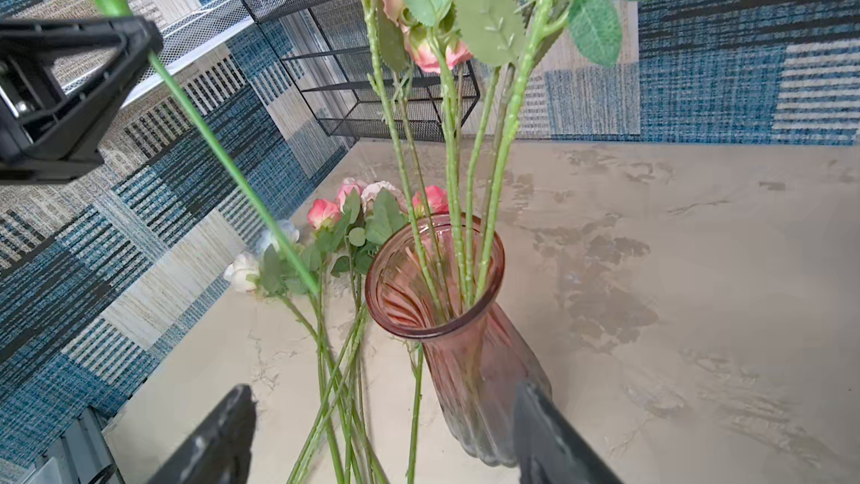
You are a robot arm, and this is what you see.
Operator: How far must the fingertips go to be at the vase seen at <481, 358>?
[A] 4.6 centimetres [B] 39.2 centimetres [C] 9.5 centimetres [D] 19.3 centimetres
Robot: [D]
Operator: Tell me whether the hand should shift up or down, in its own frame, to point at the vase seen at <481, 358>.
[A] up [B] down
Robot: [B]
